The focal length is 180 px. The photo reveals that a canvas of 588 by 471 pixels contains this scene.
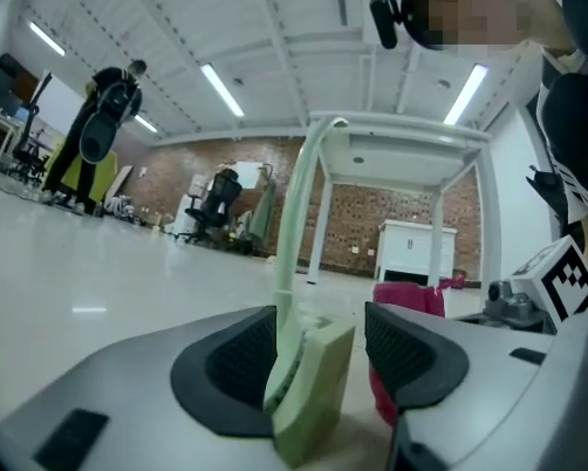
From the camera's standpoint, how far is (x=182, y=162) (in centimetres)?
410.8

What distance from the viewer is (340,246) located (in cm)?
270.9

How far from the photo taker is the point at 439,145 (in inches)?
21.06

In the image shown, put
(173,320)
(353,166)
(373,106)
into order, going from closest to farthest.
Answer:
1. (173,320)
2. (353,166)
3. (373,106)

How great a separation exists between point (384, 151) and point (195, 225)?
137.01 inches

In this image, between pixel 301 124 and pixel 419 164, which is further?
pixel 301 124

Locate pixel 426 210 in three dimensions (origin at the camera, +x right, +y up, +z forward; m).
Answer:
(2.162, 0.381, 2.389)

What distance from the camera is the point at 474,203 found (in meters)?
2.12

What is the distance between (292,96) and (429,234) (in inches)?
124.54

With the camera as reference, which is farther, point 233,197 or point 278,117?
point 278,117

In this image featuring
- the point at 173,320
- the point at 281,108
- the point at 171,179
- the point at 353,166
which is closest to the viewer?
the point at 173,320

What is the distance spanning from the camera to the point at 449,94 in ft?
5.27

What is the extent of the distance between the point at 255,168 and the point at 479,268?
4.18 metres

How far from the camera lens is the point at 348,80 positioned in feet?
6.93

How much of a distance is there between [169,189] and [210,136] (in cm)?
168.2

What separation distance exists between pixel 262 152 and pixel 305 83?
5.145ft

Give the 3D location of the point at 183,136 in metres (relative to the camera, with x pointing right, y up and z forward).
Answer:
(-3.287, 2.745, 4.338)

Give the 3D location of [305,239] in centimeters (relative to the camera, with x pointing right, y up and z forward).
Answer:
(17.8, -6.9, 287.4)

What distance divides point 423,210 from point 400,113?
5.701ft

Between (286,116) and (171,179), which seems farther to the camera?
(171,179)

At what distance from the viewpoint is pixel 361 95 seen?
2.10m

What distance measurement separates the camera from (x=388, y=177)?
92.0 centimetres

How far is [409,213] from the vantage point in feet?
8.11
